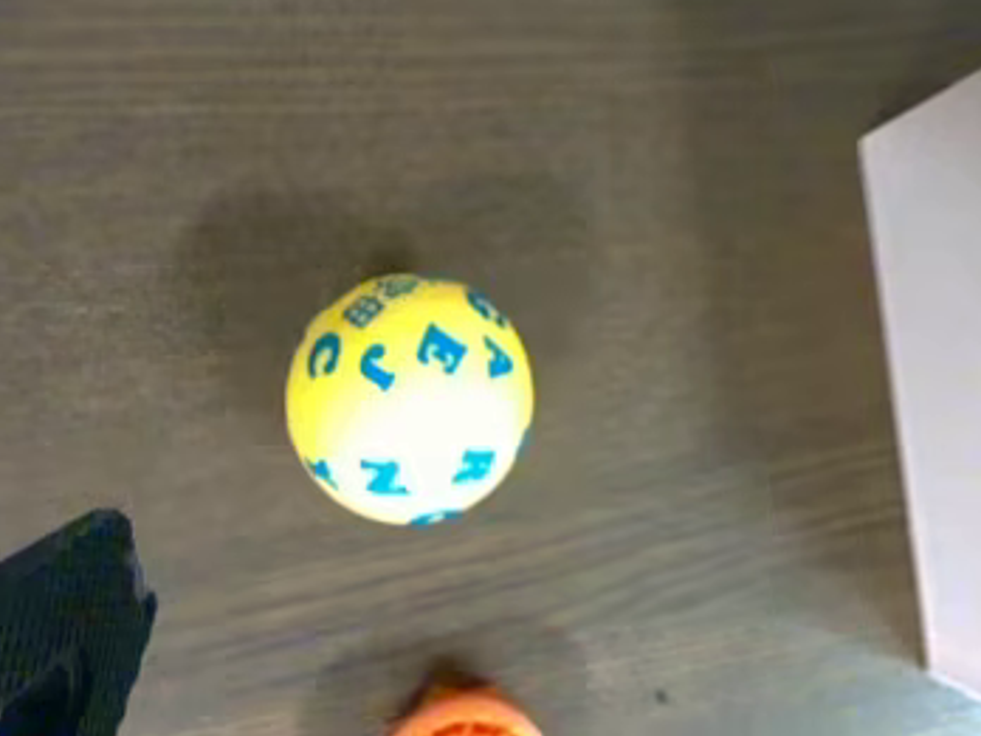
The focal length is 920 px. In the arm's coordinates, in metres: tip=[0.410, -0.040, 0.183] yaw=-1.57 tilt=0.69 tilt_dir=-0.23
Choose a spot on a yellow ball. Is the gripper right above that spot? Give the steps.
Yellow ball: at (407, 384)
Going straight down, the gripper lands at: (480, 479)
Gap right in the picture: about -0.020 m
Gap up in the picture: about 0.023 m
Picture right, in the arm's axes = (cos(yaw), sin(yaw)) = (cos(-1.57), sin(-1.57)) = (0.001, -1.000)
Picture up, in the arm's axes = (-sin(yaw), cos(yaw)) = (1.000, 0.001)
Move = gap right * picture right + gap up * picture up = -0.020 * (0.001, -1.000) + 0.023 * (1.000, 0.001) = (0.023, 0.020) m
Target = tip + move = (0.410, -0.040) + (0.023, 0.020) = (0.433, -0.020) m
Length of the move = sqrt(0.023^2 + 0.020^2) = 0.030 m
Lined up (within 0.02 m)? 0.030 >= 0.02, so no
